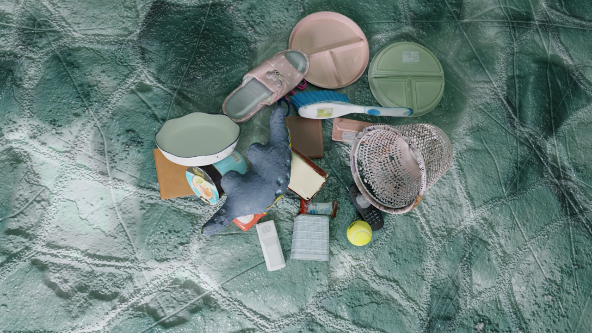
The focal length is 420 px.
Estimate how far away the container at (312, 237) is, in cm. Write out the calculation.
Opposite edges: (309, 214), (309, 260)
Physical size ≈ 11.5 cm
Apparent size = 260 - 214 = 46 px
Depth = focal length · physical size / apparent size = 420 · 11.5 / 46 = 105.0 cm
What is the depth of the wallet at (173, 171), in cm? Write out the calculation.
Opposite edges: (158, 148), (166, 199)
Physical size ≈ 13.1 cm
Apparent size = √((166 - 158)² + (199 - 148)²) = 52 px
Depth = focal length · physical size / apparent size = 420 · 13.1 / 52 = 105.8 cm
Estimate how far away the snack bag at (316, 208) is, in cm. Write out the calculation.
Opposite edges: (300, 205), (337, 209)
Physical size ≈ 9.7 cm
Apparent size = √((337 - 300)² + (209 - 205)²) = 37 px
Depth = focal length · physical size / apparent size = 420 · 9.7 / 37 = 110.1 cm
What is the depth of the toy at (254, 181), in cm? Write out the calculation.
Opposite edges: (286, 124), (201, 234)
Physical size ≈ 32.3 cm
Apparent size = √((286 - 201)² + (234 - 124)²) = 139 px
Depth = focal length · physical size / apparent size = 420 · 32.3 / 139 = 97.6 cm
